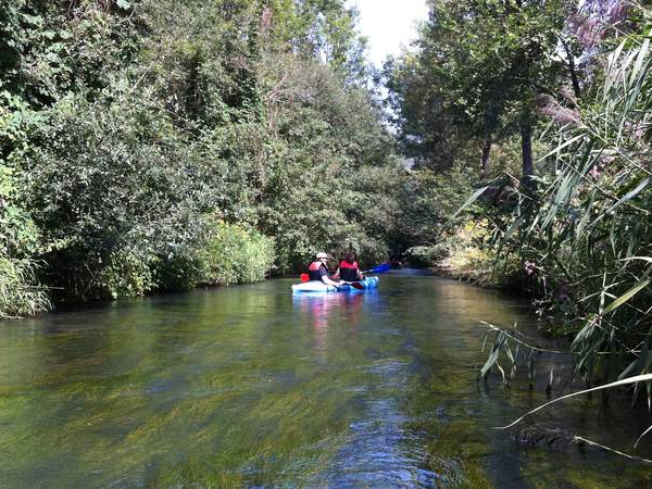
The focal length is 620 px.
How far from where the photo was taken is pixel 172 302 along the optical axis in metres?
14.1

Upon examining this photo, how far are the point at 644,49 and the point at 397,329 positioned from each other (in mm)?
7122

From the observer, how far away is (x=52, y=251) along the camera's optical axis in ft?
41.0

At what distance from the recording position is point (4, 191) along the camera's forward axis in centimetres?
1136

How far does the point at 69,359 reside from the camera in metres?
7.49

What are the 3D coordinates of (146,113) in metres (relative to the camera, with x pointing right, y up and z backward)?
(-4.14, 3.01, -14.13)

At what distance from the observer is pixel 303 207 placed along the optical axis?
991 inches

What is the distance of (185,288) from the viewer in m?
17.7

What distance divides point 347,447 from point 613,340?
6.60 ft

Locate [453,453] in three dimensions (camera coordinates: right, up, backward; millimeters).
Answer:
(892, -1462, -4348)

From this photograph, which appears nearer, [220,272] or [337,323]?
[337,323]

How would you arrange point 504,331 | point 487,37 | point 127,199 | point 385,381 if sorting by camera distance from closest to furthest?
point 504,331
point 385,381
point 127,199
point 487,37

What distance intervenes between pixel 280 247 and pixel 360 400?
63.6ft

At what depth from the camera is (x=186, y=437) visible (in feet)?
15.3

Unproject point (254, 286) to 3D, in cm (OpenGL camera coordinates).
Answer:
(-227, -133, -1968)

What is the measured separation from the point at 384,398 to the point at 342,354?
81.2 inches

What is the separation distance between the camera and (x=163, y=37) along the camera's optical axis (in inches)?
771

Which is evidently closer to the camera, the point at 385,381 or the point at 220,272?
the point at 385,381

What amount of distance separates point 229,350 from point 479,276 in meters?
13.0

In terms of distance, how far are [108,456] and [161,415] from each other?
3.11ft

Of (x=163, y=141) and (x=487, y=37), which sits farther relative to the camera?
(x=487, y=37)

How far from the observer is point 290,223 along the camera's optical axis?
2472 centimetres

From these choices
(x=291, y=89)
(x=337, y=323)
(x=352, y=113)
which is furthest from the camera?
(x=352, y=113)
